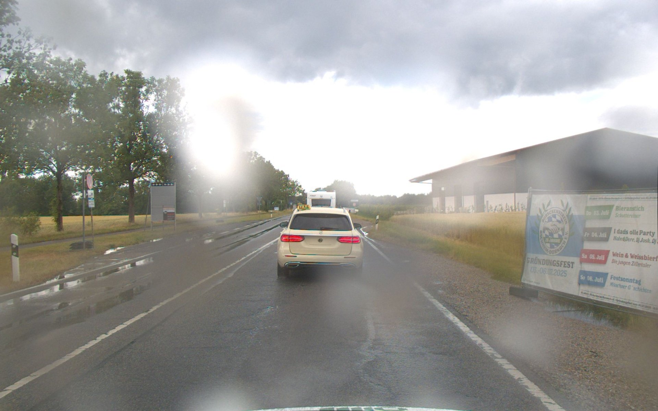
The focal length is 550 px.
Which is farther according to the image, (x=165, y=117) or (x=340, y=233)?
(x=165, y=117)

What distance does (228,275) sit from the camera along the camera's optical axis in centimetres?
1214

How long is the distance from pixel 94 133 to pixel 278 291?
27.6m

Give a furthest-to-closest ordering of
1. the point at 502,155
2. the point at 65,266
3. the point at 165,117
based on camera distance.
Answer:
the point at 502,155
the point at 165,117
the point at 65,266

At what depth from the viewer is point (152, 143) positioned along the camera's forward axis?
47.4 meters

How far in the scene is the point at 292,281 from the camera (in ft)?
35.5

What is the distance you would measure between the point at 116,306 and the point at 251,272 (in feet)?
14.0

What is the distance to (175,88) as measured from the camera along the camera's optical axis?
50126 mm

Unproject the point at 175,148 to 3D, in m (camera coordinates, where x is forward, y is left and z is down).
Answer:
(52.52, 15.03, -4.84)

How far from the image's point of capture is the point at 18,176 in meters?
31.9

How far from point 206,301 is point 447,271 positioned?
7277mm

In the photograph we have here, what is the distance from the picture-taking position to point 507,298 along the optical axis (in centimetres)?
1043

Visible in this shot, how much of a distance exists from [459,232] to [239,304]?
23174 mm

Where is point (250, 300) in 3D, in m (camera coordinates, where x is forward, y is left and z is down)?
(9.01, 1.37, 1.53)

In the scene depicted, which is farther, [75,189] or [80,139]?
[75,189]

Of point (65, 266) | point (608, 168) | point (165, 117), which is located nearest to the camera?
point (65, 266)

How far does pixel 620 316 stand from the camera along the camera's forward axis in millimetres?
8626

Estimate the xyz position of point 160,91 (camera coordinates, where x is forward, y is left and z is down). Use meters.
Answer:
(48.75, 15.30, -9.30)

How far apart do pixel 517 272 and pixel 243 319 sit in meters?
8.01

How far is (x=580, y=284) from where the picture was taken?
9380 mm

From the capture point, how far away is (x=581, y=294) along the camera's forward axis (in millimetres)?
9310

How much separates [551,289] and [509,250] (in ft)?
38.0

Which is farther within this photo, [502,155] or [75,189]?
[502,155]
